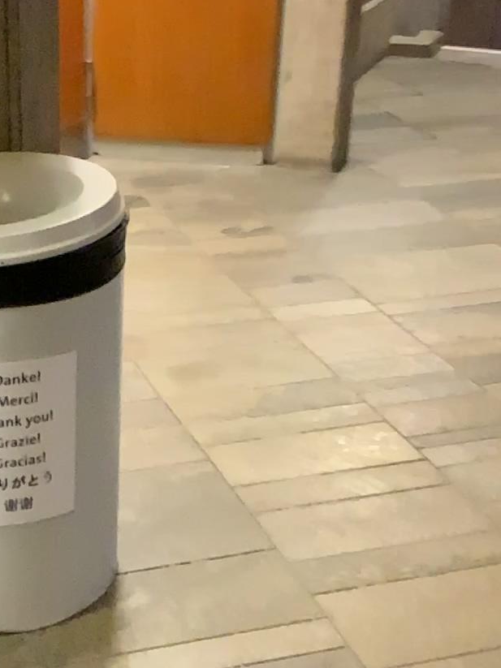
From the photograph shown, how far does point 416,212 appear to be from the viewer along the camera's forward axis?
14.4 ft

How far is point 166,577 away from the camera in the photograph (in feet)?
7.75

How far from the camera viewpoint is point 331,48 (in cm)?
461

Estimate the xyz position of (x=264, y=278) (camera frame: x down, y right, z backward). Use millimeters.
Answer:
(-158, 39, -3771)

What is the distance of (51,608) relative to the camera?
2.18m

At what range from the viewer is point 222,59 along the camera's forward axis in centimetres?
473

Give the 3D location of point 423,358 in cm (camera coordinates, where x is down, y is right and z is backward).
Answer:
(6, 43, -331)

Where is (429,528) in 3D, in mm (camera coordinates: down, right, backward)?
(381, 346, -2569)

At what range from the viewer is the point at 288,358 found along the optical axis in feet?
10.8

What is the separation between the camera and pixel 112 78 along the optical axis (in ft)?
15.6

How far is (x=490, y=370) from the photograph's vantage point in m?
3.25

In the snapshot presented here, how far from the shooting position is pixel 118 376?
3082 millimetres
